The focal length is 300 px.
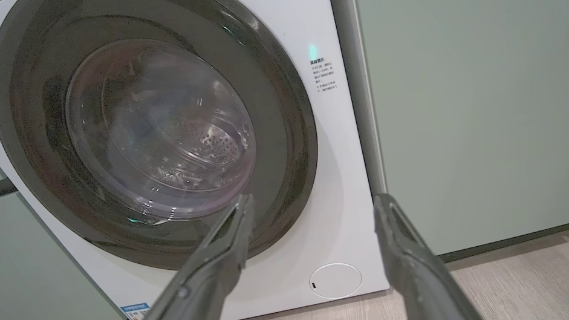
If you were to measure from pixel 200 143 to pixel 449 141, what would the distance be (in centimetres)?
43.2

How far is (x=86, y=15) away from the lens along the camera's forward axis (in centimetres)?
39.5

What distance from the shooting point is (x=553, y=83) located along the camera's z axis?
449 mm

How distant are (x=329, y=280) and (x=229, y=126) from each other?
1.272 feet

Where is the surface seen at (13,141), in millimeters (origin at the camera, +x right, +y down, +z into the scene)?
(-416, -29, 476)

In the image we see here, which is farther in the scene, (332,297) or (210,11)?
(332,297)

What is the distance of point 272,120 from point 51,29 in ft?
1.028

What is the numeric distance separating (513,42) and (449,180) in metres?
0.252

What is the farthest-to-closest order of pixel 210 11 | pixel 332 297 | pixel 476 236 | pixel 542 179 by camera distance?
1. pixel 332 297
2. pixel 476 236
3. pixel 542 179
4. pixel 210 11

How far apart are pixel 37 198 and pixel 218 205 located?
297 mm

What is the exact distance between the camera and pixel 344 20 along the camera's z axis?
41.7 centimetres

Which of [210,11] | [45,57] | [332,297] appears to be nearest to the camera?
[210,11]

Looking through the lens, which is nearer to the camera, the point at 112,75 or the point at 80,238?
the point at 112,75

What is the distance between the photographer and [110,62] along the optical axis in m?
0.450

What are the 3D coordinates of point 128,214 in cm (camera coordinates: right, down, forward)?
(-28.1, 9.8, 56.1)

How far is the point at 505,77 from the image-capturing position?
0.446 m

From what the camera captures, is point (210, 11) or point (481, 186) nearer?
point (210, 11)

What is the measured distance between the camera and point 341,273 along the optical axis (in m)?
0.619

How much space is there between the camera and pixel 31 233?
0.615 m

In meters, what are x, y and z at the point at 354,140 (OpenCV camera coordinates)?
(0.115, -0.033, 0.483)

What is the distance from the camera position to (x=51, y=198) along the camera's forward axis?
0.524 meters

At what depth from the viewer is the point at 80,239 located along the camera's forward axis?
60.0 centimetres

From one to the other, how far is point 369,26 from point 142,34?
1.036 feet
